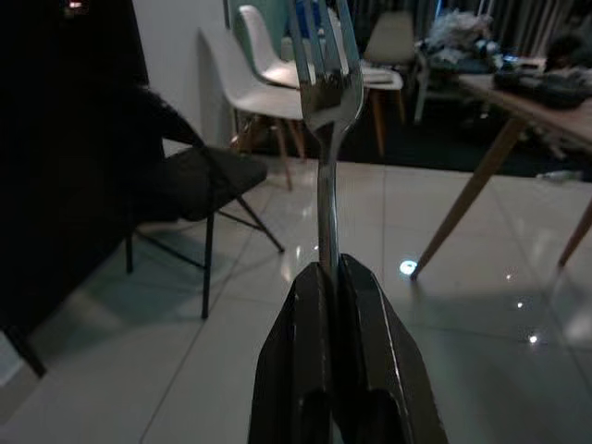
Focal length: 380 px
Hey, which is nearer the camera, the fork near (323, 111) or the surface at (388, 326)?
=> The surface at (388, 326).
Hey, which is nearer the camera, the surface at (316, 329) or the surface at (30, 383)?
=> The surface at (316, 329).
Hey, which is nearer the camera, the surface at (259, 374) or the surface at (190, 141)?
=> The surface at (259, 374).
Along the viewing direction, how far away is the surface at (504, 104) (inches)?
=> 31.7 inches.
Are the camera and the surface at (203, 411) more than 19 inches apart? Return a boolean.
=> True
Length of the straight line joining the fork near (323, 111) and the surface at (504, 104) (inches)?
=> 33.0 inches.
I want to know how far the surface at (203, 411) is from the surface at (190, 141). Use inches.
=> 24.7 inches.
